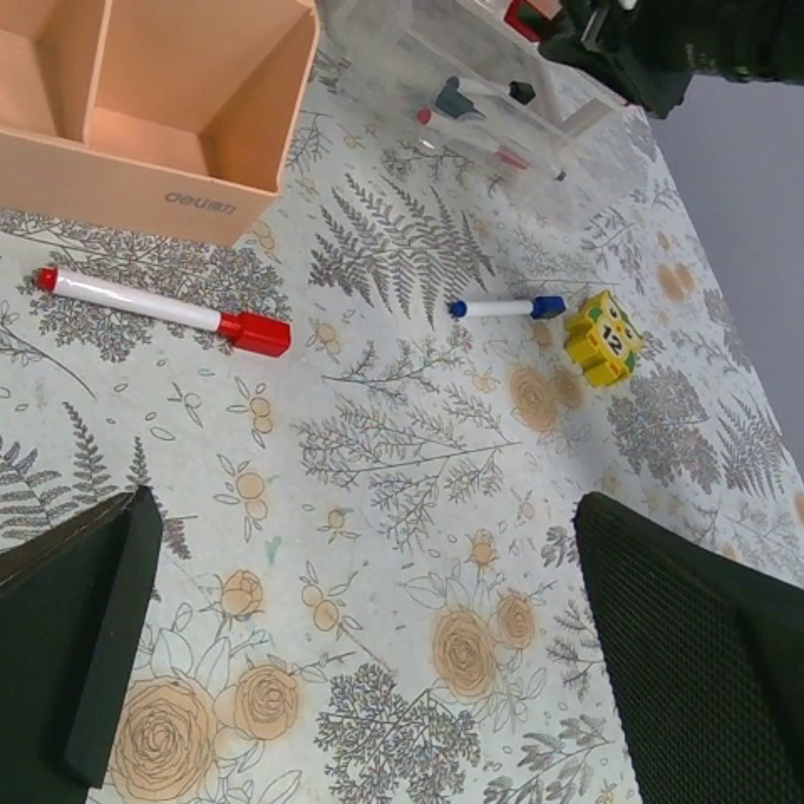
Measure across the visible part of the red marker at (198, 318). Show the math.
Real size ≈ 10.4 cm
Edge pixels: (38, 278), (290, 341)
Size in pixels = √((290 − 38)² + (341 − 278)²) = 260 px
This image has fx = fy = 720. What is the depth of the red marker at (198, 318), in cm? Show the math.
Depth = focal length × real size / size in pixels = 720 × 10.4 / 260 = 28.8 cm
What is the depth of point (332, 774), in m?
0.27
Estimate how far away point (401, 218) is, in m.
0.43
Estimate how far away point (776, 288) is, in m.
0.74
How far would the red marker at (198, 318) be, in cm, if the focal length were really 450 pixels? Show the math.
Depth = focal length × real size / size in pixels = 450 × 10.4 / 260 = 18.0 cm
